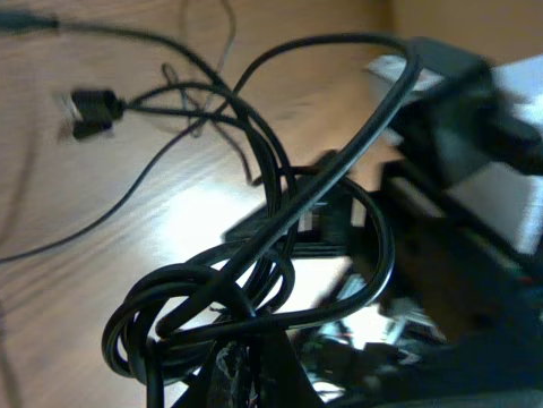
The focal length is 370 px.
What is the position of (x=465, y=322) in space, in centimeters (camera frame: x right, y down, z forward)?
(6.9, 4.2, 13.2)

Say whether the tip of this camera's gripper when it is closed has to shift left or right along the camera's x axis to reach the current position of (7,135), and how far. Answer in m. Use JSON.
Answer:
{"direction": "left", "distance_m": 0.190}

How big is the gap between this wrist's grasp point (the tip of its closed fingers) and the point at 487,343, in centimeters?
6.9

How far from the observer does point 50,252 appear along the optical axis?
292 mm

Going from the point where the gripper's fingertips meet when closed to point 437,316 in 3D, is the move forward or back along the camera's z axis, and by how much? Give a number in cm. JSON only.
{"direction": "forward", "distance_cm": 5.6}

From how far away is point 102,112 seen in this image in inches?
12.34

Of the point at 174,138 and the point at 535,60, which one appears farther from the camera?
the point at 174,138

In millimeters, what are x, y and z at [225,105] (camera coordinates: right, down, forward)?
(-53, -113, 422)

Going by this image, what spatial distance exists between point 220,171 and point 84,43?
0.187 metres

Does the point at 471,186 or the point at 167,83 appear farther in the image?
the point at 167,83

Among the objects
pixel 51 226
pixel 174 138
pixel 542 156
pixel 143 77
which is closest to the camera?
pixel 542 156

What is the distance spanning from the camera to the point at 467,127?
11.3cm

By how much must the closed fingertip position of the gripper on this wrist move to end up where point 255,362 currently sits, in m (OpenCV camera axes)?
(0.001, -0.003, -0.025)

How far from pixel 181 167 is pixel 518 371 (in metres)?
0.337

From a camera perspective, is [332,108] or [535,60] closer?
[535,60]

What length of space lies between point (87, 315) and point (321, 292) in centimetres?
40.4

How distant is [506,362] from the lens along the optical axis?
0.104 m

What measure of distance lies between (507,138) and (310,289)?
51.7 cm

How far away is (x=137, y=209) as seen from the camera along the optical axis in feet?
1.145

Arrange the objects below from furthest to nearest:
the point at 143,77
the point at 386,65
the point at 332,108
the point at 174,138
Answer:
the point at 332,108 → the point at 174,138 → the point at 143,77 → the point at 386,65

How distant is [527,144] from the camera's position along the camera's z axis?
0.354ft

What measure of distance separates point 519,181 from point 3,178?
31.3cm

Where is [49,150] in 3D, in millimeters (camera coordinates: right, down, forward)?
(-177, -43, 285)

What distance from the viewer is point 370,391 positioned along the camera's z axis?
0.362ft

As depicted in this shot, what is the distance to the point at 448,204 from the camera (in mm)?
158

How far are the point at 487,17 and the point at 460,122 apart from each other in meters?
0.732

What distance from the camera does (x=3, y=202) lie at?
264 mm
